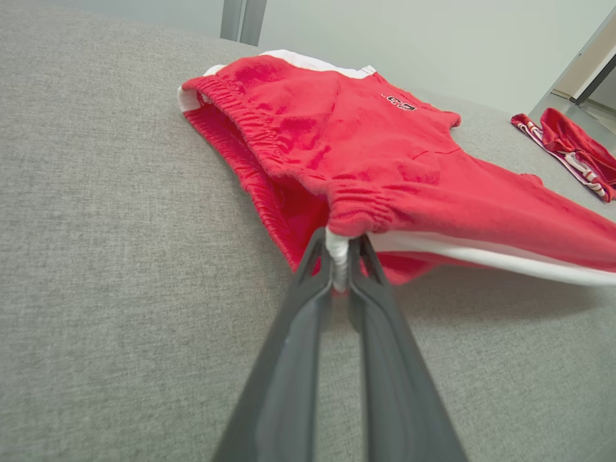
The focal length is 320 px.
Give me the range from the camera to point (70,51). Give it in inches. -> around 9.0 inches
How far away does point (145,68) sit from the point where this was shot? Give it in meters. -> around 0.243 meters
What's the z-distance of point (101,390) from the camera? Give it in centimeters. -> around 11.6 centimeters
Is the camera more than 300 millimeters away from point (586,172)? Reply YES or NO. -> YES
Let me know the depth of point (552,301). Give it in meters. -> around 0.222 meters
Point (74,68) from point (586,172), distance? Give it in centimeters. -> around 59.6 centimeters
